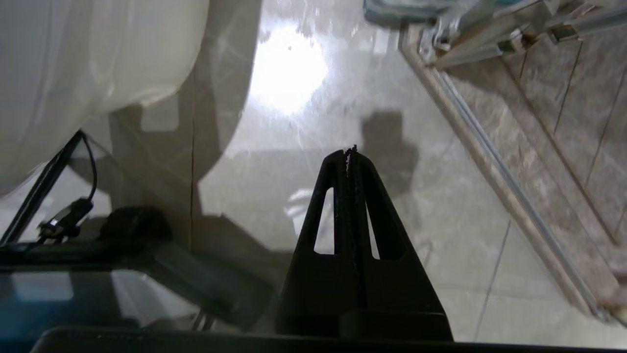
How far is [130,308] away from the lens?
0.39m

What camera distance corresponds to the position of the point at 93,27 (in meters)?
0.26

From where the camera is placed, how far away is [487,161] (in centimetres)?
51.2

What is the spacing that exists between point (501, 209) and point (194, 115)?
1.920 ft

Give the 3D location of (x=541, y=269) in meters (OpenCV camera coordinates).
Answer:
(0.443, 0.179, 0.599)

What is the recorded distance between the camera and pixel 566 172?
533 millimetres

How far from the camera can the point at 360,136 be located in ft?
1.81

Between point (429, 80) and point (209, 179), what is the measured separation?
42.1 cm

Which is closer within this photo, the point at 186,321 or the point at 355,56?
the point at 186,321

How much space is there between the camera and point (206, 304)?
418 millimetres

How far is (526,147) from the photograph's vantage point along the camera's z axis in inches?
19.77

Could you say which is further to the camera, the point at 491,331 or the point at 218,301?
the point at 491,331

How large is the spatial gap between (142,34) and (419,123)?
0.43m

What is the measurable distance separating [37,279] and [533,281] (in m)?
0.81

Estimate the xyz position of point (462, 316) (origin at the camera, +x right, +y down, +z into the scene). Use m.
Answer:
(0.305, 0.285, 0.634)

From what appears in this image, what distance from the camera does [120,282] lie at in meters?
0.38

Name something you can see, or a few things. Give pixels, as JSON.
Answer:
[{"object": "shower glass rail", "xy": [513, 182]}]
